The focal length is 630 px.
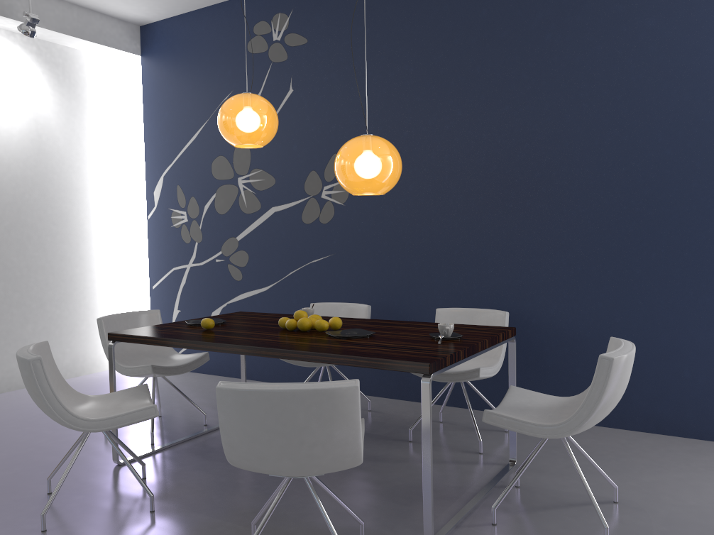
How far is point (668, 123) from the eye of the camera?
3.92 metres

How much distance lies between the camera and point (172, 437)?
4183mm

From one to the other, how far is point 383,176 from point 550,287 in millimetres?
1787

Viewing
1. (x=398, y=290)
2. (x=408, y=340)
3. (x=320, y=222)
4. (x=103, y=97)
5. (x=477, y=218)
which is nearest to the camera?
(x=408, y=340)

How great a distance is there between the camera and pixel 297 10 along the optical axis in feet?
17.6

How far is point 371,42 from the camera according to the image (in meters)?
5.00

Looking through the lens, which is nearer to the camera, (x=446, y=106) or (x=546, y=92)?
(x=546, y=92)

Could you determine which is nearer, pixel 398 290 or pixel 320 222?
pixel 398 290

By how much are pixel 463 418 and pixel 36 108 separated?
184 inches

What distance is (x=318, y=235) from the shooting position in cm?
537

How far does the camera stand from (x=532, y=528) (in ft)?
9.13

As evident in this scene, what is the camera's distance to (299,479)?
3.41 m

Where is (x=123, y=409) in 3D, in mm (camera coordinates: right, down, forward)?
(-1179, 714, 3170)

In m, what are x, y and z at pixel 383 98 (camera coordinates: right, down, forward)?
(0.21, -1.34, 4.97)

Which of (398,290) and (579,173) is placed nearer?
(579,173)

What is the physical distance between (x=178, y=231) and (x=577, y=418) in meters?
4.63

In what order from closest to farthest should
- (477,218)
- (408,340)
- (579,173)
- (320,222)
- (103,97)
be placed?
(408,340)
(579,173)
(477,218)
(320,222)
(103,97)

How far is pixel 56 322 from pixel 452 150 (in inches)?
159

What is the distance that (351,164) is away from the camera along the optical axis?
10.4ft

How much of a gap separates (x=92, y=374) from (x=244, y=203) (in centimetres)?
233

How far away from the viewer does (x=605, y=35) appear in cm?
409

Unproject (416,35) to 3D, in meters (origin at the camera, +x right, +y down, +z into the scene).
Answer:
(0.46, -1.77, 4.79)

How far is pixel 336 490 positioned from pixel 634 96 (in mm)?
3019
